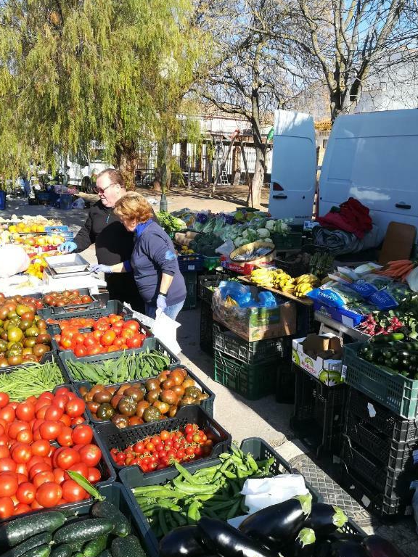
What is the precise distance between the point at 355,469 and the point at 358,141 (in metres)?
5.45

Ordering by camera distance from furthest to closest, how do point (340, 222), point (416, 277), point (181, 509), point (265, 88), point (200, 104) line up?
point (265, 88) → point (200, 104) → point (340, 222) → point (416, 277) → point (181, 509)

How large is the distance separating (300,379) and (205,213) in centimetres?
746

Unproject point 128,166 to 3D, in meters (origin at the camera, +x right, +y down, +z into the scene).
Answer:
(-1.78, -2.49, 10.45)

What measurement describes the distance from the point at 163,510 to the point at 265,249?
5.34 m

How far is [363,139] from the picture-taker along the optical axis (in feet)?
24.1

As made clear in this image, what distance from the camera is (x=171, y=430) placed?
327 centimetres

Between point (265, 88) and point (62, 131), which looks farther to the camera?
point (265, 88)

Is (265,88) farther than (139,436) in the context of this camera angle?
Yes

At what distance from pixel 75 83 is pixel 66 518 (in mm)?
8675

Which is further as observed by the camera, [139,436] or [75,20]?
[75,20]

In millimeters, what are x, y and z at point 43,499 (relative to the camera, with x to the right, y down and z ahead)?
(-790, 1056, 2319)

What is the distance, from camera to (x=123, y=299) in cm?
556

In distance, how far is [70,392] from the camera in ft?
10.7

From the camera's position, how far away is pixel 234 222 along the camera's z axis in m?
10.4

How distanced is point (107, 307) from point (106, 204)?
1.19 metres

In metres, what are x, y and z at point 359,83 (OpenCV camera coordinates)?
(3.53, -4.58, 10.91)

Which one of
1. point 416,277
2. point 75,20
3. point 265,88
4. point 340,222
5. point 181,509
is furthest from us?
point 265,88

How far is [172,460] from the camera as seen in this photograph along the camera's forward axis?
2.77 m

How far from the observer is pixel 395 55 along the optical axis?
435 inches

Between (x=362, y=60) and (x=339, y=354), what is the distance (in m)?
8.86

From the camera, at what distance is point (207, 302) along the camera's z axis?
6.07 m

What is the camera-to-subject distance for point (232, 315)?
5.12m
